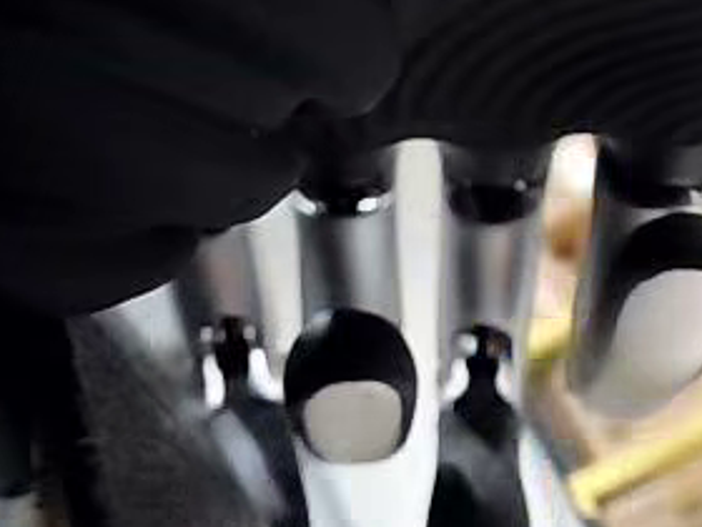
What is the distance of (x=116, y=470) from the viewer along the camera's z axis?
8.5cm

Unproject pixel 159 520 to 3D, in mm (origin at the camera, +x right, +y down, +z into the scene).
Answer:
(-21, 28, 81)

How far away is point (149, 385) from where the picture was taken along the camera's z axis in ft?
0.36

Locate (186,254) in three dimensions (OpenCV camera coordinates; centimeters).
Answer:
(-1.6, -0.1, 7.9)

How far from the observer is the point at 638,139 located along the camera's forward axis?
9.6 cm

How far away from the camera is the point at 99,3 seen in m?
0.05

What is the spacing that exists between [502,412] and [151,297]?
0.06 m

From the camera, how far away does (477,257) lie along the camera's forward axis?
0.425 feet

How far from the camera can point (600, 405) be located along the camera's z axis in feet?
0.43

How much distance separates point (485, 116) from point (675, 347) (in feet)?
0.18

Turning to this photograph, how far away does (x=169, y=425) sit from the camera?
102 millimetres

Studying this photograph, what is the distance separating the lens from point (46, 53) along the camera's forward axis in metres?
0.05

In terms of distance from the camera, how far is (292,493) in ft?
0.39

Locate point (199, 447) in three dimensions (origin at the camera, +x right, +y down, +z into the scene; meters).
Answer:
(-0.021, 0.025, 0.102)

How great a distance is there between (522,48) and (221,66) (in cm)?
3.3
